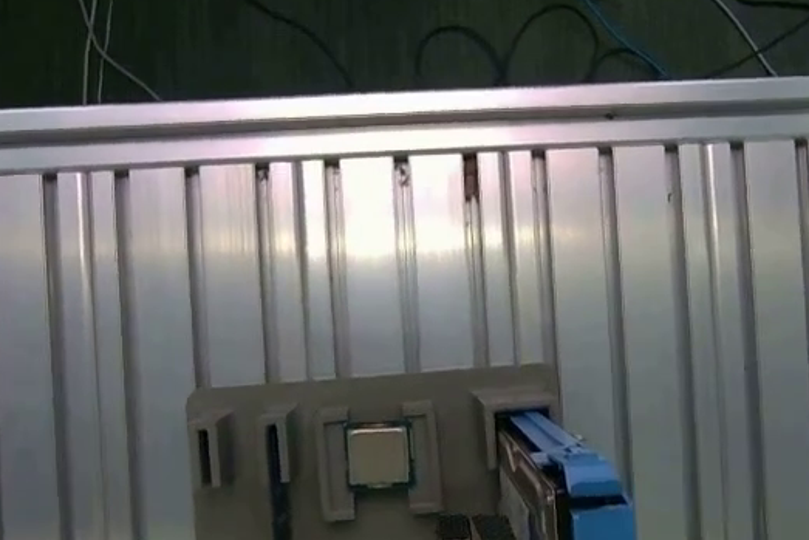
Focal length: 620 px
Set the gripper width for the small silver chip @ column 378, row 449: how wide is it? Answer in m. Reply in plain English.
To grasp the small silver chip @ column 378, row 449, the gripper must open about 0.034 m.
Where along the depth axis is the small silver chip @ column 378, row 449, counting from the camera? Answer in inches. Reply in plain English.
The small silver chip @ column 378, row 449 sits 13.0 in from the camera.
